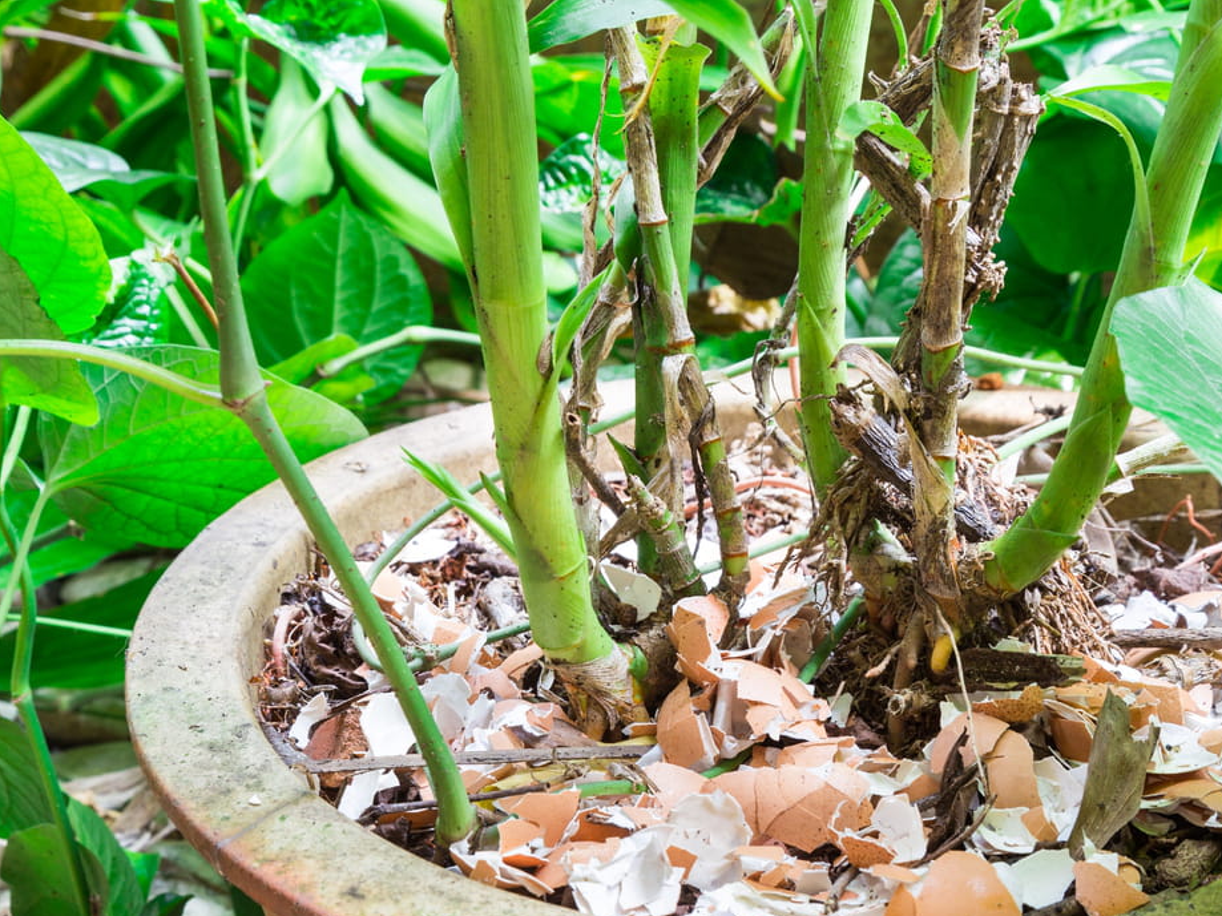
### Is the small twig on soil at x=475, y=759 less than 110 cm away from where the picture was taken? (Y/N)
Y

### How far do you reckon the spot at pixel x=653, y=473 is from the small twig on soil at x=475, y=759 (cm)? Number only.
11

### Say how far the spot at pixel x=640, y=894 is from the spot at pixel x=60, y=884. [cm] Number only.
22

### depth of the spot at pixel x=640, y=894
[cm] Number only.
55

